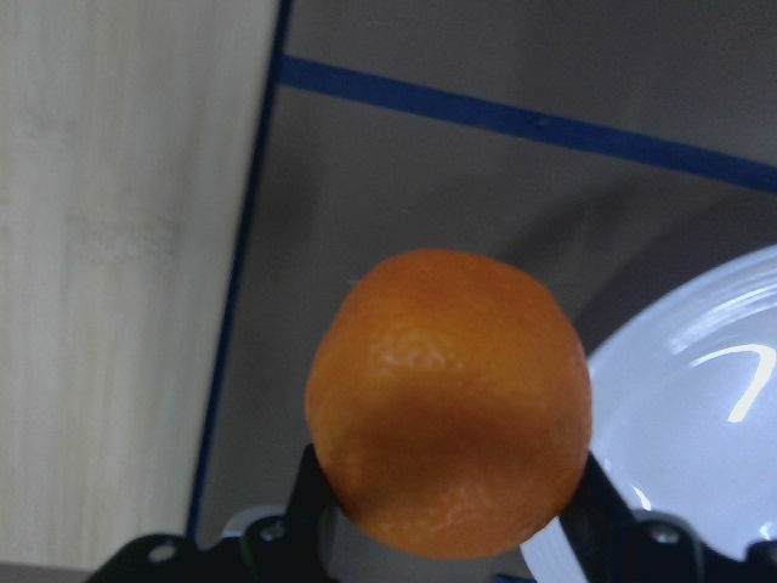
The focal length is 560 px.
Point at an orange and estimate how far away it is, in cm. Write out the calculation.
Pixel: (449, 389)
Edges: (447, 250), (447, 558)
Size in the image = 558 - 250 = 308 px
True size ~ 7.4 cm
Depth = focal length * true size / size in the image = 560 * 7.4 / 308 = 13.5 cm
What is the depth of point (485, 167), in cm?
20.8
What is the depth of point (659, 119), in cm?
20.5
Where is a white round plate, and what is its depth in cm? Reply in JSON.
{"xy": [684, 442], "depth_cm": 25.8}
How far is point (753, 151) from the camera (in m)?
0.212
